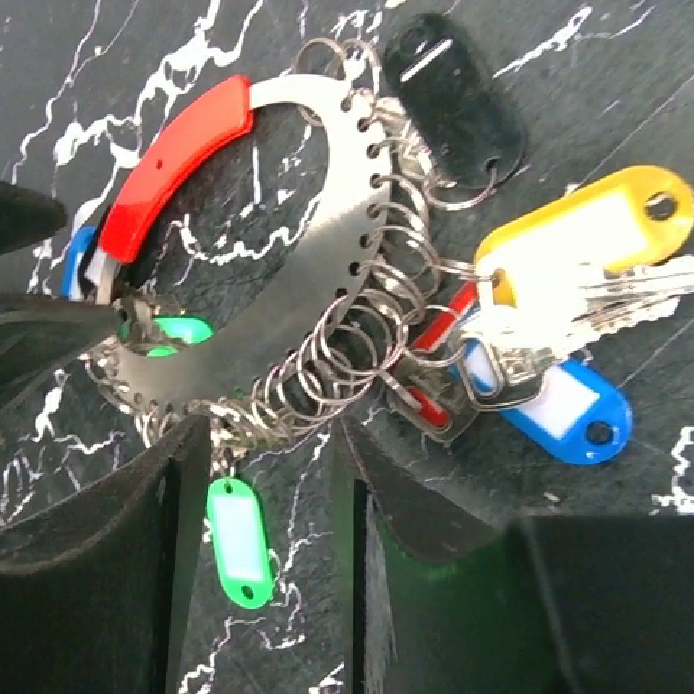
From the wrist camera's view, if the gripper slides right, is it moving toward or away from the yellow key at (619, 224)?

toward

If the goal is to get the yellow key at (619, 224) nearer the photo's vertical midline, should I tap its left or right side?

right

